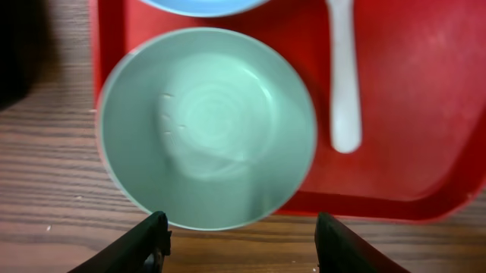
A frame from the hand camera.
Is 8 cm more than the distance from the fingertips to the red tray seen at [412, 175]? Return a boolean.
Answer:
False
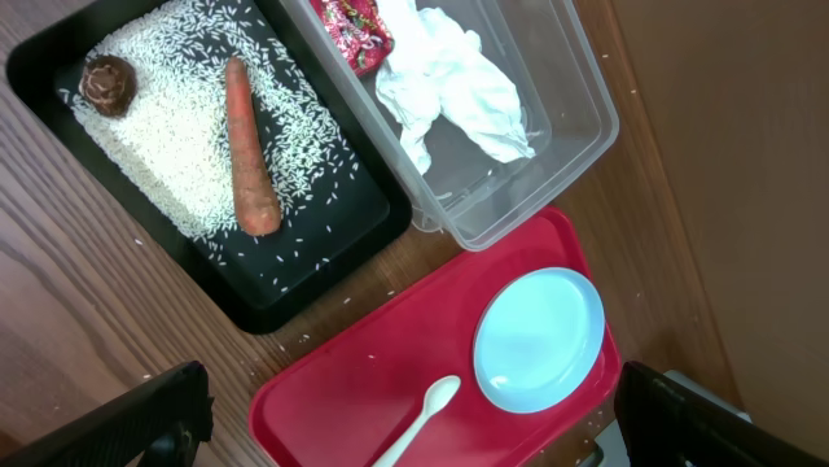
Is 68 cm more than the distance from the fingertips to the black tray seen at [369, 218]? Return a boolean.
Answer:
True
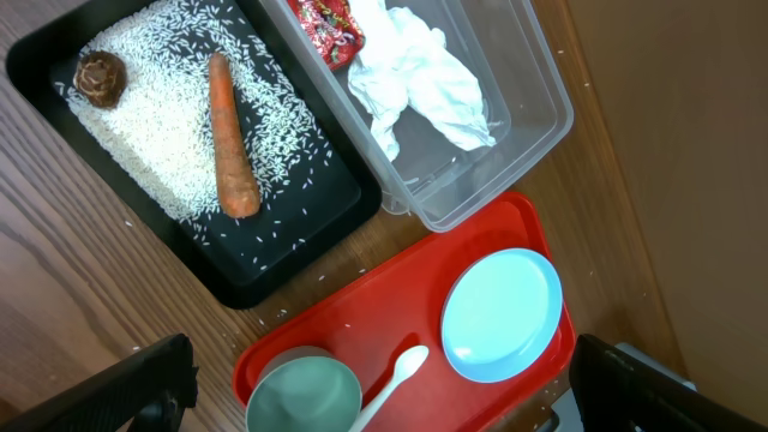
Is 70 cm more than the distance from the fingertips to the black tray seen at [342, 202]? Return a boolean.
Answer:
True
